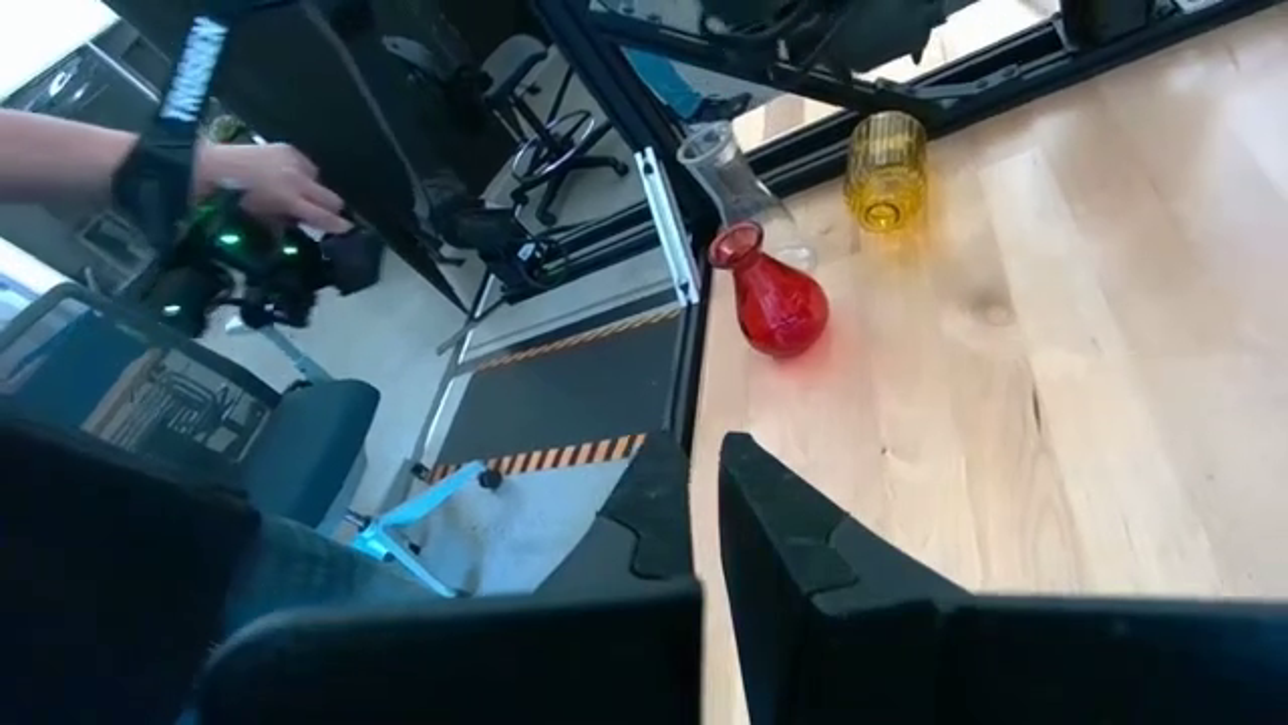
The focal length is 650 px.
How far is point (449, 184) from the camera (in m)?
0.708
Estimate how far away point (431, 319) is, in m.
3.069
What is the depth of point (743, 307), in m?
0.488
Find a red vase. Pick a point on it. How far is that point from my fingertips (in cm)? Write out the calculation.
Where the fingertips would meet: pixel (705, 469), depth ≈ 10.9 cm
Red vase: pixel (779, 295), depth ≈ 47.3 cm
Forward = object depth - fingertip depth = 47.3 - 10.9 = 36.4 cm
Right of the fingertips ≈ 9.0 cm
Down from the fingertips ≈ -6.5 cm
Distance = √(forward² + right² + down²) = √(36.4² + 9.0² + (-6.5)²) = 38.1 cm
